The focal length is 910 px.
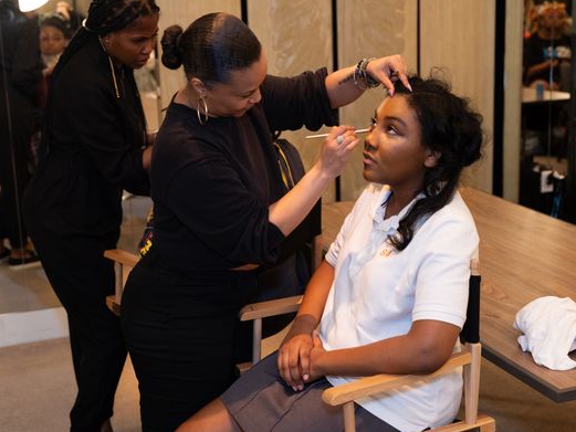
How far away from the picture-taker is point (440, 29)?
408 centimetres

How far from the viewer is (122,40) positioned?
2.36m

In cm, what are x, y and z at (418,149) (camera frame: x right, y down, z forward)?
(27, -14, 191)

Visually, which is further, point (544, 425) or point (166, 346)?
point (544, 425)

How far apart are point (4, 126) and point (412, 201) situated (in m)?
2.17

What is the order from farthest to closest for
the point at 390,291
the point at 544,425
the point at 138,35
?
1. the point at 544,425
2. the point at 138,35
3. the point at 390,291

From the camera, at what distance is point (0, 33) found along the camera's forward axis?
3.49 metres

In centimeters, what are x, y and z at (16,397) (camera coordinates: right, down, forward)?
(-98, 65, 332)

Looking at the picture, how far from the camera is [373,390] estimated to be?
1.73 meters

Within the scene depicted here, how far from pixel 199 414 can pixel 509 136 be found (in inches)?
111

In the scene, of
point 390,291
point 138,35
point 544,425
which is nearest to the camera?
point 390,291

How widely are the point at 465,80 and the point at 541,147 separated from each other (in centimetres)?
56

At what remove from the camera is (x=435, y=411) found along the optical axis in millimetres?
1863

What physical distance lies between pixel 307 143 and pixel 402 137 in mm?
2078

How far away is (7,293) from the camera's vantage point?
12.3 ft

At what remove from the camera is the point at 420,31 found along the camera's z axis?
13.3ft

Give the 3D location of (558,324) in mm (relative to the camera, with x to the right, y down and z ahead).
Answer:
(550, 220, 1836)

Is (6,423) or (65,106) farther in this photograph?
(6,423)

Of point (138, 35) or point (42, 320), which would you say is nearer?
point (138, 35)

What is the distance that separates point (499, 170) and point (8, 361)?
8.00ft

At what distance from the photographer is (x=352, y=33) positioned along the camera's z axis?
390 centimetres

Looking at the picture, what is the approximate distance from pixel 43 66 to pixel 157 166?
184 centimetres

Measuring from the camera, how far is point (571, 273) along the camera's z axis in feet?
7.62
